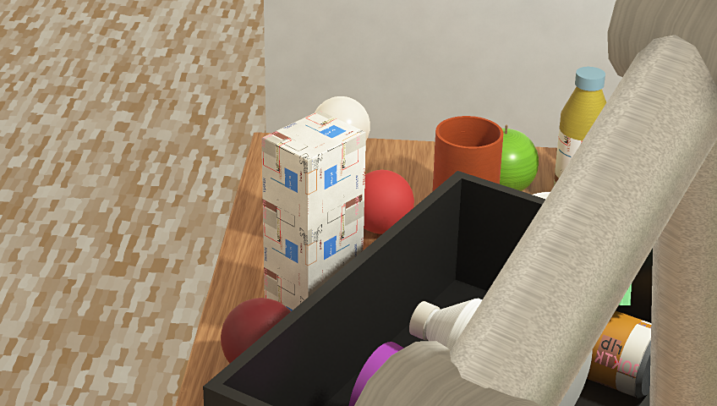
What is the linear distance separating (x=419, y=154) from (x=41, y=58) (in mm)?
2257

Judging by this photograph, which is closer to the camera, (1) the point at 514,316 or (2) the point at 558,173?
(1) the point at 514,316

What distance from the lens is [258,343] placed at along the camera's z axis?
3.876 ft

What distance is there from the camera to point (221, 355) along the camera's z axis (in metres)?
1.364

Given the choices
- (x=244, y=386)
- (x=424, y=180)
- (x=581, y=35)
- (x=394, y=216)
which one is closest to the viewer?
(x=244, y=386)

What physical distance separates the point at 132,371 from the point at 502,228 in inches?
54.80

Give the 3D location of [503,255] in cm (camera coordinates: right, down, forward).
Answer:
(14.0, 5.0, 142.5)

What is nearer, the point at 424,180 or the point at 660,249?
the point at 660,249

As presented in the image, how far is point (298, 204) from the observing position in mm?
1317

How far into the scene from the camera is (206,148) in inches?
132.62

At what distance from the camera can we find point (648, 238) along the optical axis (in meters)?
0.651

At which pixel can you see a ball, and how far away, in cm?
[385, 200], 150.6 cm

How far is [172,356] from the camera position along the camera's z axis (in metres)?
2.702

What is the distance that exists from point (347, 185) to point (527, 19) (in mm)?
575

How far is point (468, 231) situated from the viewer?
143.6 centimetres

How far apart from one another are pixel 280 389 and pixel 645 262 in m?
0.359

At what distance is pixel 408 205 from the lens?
152.0 centimetres

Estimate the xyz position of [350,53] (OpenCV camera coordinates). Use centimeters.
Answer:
(-1.0, -18.9, 187.1)
